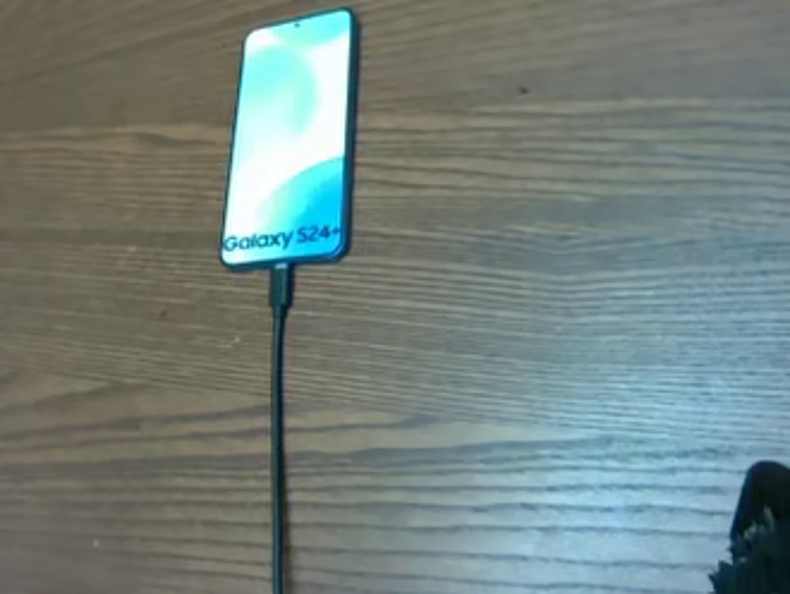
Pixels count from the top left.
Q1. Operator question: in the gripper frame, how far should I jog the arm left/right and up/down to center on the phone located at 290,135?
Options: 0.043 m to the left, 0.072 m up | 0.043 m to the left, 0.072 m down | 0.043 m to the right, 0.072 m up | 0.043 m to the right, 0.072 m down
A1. 0.043 m to the left, 0.072 m down

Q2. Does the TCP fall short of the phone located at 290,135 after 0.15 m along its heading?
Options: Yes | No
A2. Yes

